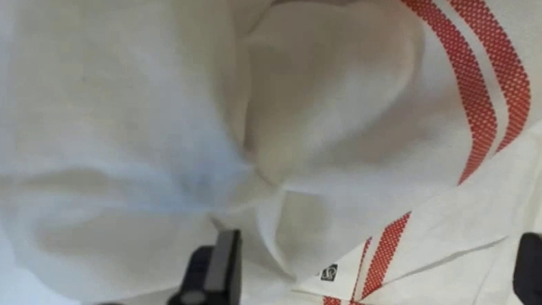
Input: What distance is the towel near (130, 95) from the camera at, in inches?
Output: Approximately 6.8 in.
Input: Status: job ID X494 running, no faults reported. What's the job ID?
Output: The job ID is X494.
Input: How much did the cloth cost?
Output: Can't tell from the photo.
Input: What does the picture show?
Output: A close view of a rumpled white cloth with red stripes, with dark gripper parts at the bottom and right edges.
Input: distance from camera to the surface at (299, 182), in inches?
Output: I'd estimate 7.5 in.
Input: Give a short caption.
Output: Crumpled cloth seen from a gripper
